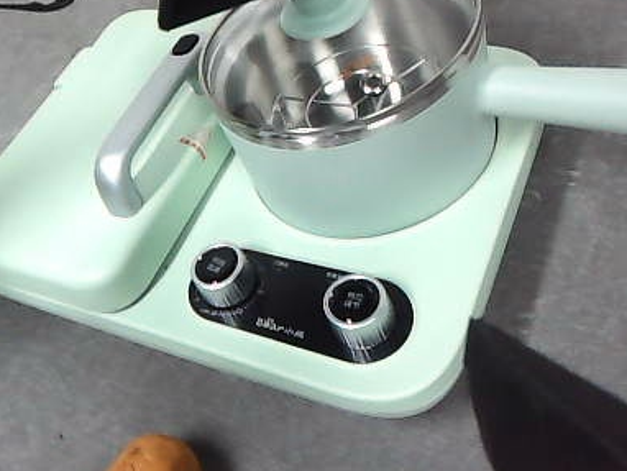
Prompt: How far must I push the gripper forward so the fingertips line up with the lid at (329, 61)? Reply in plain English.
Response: 29.8 cm forward.

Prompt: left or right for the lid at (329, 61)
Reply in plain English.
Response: Right, judging by the image.

